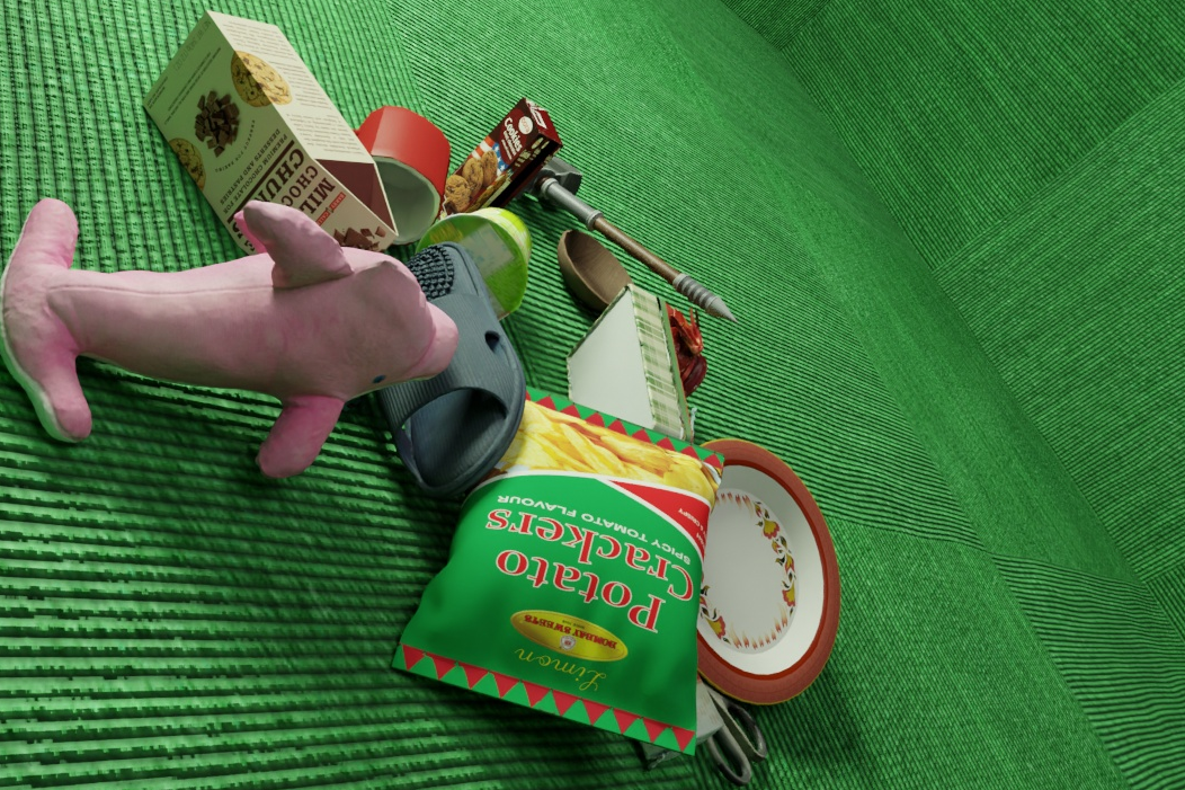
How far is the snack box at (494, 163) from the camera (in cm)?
98.2
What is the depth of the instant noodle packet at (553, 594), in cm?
71.8
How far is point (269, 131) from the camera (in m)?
0.734
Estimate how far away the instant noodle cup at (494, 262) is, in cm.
92.6
